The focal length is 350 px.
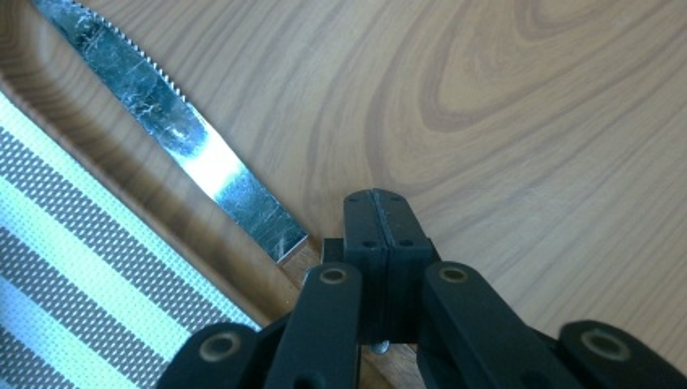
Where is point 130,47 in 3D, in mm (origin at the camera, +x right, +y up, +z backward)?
(-66, 45, -107)

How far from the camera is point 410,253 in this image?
74 millimetres

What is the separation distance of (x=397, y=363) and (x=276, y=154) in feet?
0.233

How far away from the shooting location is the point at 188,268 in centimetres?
11.0

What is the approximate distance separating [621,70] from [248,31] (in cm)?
12.8

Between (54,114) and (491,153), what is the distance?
0.137 metres

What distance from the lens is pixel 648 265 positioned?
0.398 ft

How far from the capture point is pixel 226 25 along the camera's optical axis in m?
0.110

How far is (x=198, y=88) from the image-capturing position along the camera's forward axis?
109 millimetres

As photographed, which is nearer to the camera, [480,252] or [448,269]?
[448,269]

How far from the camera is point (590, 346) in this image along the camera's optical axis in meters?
0.054

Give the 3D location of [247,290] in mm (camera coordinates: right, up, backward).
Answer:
(-30, -30, -109)

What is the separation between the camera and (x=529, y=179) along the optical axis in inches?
4.64

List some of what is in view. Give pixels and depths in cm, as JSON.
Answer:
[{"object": "striped placemat", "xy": [72, 268], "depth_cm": 10.7}, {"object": "serrated table knife", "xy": [174, 133], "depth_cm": 10.8}, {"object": "wooden tray", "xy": [520, 114], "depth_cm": 11.8}]

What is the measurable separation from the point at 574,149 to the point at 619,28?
0.153 ft

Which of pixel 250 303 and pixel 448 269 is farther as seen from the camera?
pixel 250 303

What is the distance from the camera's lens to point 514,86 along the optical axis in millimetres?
118
